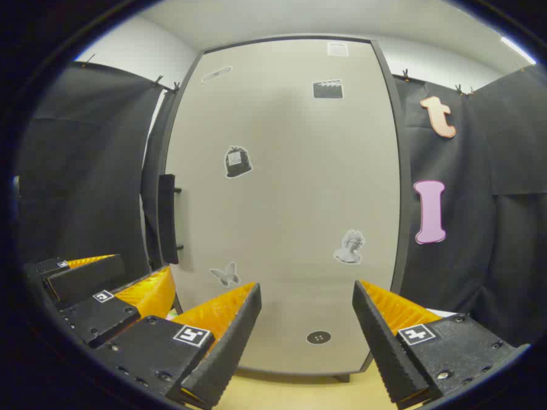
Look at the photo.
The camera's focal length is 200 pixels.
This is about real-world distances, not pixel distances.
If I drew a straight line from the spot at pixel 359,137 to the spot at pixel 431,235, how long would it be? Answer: 870 mm
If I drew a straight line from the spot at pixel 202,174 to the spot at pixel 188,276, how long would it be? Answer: 203 mm
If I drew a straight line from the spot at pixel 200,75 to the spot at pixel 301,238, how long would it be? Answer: 416 mm
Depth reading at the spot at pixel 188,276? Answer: 312 mm
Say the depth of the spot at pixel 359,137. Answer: 241 mm
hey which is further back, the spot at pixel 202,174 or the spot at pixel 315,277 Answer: the spot at pixel 202,174
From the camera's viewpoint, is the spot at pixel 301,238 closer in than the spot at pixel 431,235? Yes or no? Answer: yes
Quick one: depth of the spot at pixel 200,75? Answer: 313 mm
